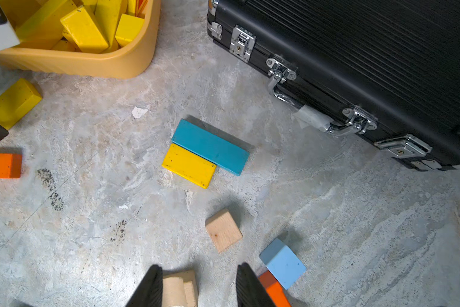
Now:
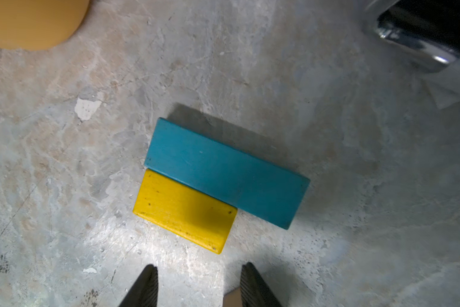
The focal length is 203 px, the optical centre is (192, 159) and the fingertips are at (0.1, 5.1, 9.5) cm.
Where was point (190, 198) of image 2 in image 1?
[193, 158]
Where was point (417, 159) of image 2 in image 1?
[295, 149]
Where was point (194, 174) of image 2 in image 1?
[196, 146]
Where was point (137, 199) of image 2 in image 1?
[164, 158]
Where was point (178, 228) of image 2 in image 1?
[185, 174]
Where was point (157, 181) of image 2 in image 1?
[177, 149]
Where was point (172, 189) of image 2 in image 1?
[184, 153]
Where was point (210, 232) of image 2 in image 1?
[202, 176]
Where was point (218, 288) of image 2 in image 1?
[202, 216]
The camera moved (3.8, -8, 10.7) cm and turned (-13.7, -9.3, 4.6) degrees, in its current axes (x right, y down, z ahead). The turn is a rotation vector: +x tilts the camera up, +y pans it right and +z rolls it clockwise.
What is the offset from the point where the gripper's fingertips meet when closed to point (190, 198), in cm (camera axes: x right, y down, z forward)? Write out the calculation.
Match in image 1: (193, 158)
Lens distortion: small
Corrected for the turn = (193, 158) rotated by (13.7, 9.3, -4.6) degrees = (225, 107)
Parallax in y = 107 - 198 = -91 px
Pixels from centre = 107 - 159 = -52 px
Depth = (focal length × move down - pixels from centre × move ahead) / parallax = (203 × (-8) - (-52) × 10.7) / (-91) = (-1624 - (-556.4)) / (-91) = -1067.6 / (-91) = 11.7 cm
Right of the camera = (x - centre x) × depth / focal length = (190 - 192) × 11.7 / 203 = -0.1 cm
Down from the camera = (y - centre y) × depth / focal length = (198 - 159) × 11.7 / 203 = 2.2 cm
From the fingertips = (right, down, depth) - fingertips = (-0.1, 2.2, 11.7) - (0.1, 5.1, 9.5) = (-0.2, -2.9, 2.2) cm
Between the fingers? no
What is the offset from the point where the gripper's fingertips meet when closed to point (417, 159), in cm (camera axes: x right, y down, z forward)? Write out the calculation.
Match in image 1: (295, 149)
Lens distortion: small
Corrected for the turn = (295, 149) rotated by (13.7, 9.3, -4.6) degrees = (344, 84)
Parallax in y = 84 - 159 = -75 px
Pixels from centre = 84 - 159 = -75 px
Depth = (focal length × move down - pixels from centre × move ahead) / parallax = (203 × (-8) - (-75) × 10.7) / (-75) = (-1624 - (-802.5)) / (-75) = -821.5 / (-75) = 11.0 cm
Right of the camera = (x - centre x) × depth / focal length = (417 - 192) × 11.0 / 203 = 12.2 cm
Down from the camera = (y - centre y) × depth / focal length = (159 - 159) × 11.0 / 203 = 0.0 cm
From the fingertips = (right, down, depth) - fingertips = (12.2, 0.0, 11.0) - (0.1, 5.1, 9.5) = (12.1, -5.1, 1.5) cm
Between the fingers? no
